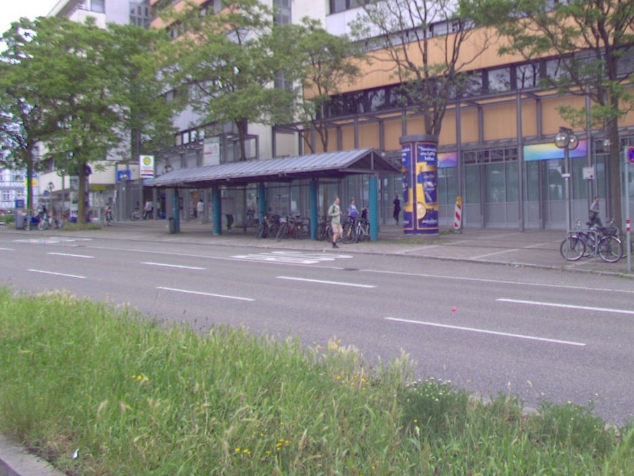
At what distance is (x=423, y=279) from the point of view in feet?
50.5

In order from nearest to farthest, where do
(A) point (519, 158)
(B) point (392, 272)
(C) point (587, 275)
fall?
1. (C) point (587, 275)
2. (B) point (392, 272)
3. (A) point (519, 158)

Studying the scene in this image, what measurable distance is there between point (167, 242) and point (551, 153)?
1804 centimetres

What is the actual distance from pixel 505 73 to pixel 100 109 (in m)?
23.9

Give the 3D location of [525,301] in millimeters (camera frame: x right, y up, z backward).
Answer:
(3621, -1092, -10760)

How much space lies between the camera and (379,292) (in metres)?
12.7

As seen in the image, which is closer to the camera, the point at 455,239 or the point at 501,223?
the point at 455,239

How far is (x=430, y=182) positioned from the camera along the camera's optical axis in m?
24.8

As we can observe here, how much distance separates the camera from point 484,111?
32.2 meters

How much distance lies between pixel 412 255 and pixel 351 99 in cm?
2425

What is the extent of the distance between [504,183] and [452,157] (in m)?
3.14

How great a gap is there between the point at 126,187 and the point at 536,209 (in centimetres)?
4018

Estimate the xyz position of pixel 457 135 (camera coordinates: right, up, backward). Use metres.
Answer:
(6.92, 4.90, -30.65)

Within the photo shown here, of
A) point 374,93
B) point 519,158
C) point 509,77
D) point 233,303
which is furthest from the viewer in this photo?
point 374,93

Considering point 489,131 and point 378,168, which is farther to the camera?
point 489,131

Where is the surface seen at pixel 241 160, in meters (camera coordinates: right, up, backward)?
(-4.21, 4.42, -37.93)

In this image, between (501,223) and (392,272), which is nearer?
(392,272)

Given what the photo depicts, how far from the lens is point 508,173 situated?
31.6 metres

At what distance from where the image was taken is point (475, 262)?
60.5ft

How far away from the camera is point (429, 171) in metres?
24.8

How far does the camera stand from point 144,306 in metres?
10.8

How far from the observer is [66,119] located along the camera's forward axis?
4142cm

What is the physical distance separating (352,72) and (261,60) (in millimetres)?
5691
